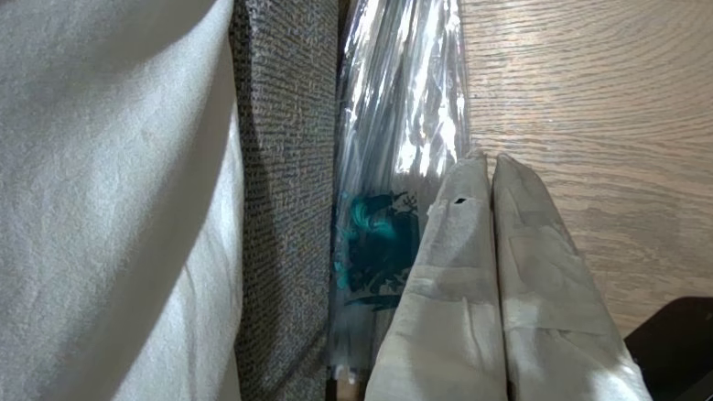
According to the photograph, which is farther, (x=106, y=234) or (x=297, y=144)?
(x=297, y=144)

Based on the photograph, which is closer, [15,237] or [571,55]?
[15,237]

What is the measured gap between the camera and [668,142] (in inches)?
21.09

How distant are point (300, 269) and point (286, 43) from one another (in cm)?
13.7

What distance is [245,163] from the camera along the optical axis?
0.28 metres

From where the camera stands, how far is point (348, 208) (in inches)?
19.95

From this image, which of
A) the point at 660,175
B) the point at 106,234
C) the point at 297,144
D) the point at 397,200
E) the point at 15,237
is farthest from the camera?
the point at 660,175

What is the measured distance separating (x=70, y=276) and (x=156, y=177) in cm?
4.3

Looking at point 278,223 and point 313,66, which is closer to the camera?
point 278,223

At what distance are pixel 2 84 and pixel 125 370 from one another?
0.301 feet

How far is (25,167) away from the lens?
151 millimetres

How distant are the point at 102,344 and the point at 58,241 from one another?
3.6 cm

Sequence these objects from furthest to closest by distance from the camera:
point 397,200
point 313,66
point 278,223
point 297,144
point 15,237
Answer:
point 397,200, point 313,66, point 297,144, point 278,223, point 15,237

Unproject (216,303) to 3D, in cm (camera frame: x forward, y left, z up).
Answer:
(23.9, 5.4, -4.0)

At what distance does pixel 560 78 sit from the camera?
545 millimetres

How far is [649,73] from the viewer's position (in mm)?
531

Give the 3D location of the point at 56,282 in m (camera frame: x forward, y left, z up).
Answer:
(0.162, 0.076, -0.021)

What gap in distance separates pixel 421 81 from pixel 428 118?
0.110ft

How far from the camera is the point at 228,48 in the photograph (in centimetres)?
24.5

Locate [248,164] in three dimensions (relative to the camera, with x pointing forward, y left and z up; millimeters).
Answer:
(278, 48, 16)

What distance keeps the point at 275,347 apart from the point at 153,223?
0.511ft

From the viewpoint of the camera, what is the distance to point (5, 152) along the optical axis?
0.478ft

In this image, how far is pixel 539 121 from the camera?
552 millimetres
